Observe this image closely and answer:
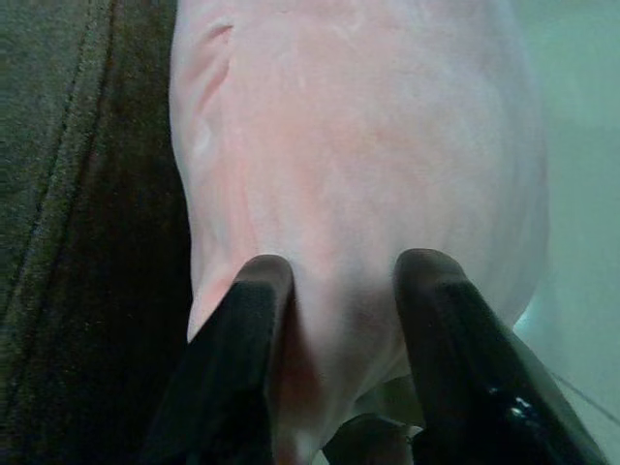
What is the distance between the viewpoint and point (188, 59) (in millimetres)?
154

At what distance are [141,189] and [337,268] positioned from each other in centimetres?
9.2

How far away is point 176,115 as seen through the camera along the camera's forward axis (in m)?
0.15

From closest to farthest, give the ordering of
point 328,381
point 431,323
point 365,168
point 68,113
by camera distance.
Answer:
point 431,323 → point 328,381 → point 365,168 → point 68,113

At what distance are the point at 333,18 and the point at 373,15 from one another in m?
0.01

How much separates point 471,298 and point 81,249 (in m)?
0.13

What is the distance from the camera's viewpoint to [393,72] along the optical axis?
5.32 inches

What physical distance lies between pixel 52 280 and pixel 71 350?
0.03 meters

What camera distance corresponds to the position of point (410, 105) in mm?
132

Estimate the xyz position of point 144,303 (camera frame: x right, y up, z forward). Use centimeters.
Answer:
(-6.8, -2.9, 16.4)

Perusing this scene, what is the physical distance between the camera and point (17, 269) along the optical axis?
12.6 cm

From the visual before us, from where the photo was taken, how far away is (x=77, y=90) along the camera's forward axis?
14.3 cm

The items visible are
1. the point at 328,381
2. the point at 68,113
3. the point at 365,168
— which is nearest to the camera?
the point at 328,381

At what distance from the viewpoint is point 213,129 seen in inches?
5.39

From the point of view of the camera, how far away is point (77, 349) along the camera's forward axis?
0.464ft

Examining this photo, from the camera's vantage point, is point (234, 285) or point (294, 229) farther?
point (294, 229)

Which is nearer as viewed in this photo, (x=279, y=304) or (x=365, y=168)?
(x=279, y=304)

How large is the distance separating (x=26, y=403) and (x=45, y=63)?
0.12 m

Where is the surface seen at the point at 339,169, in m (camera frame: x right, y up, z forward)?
(0.009, 0.019, 0.118)

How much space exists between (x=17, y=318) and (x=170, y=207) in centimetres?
6.4

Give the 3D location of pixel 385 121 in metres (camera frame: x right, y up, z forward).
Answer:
(0.024, 0.035, 0.126)

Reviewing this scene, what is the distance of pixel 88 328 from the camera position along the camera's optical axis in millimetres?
145

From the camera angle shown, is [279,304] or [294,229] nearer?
[279,304]
